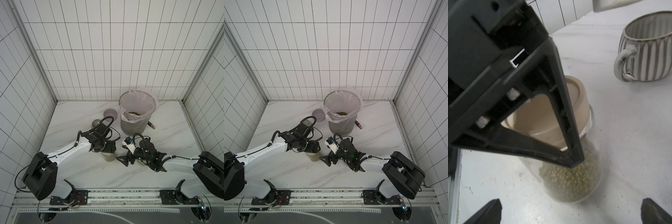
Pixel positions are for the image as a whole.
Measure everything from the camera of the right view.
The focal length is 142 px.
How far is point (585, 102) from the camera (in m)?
0.121
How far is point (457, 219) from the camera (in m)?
0.211
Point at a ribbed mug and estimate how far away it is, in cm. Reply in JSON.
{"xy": [653, 43], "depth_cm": 20.3}
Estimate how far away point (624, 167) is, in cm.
18.7
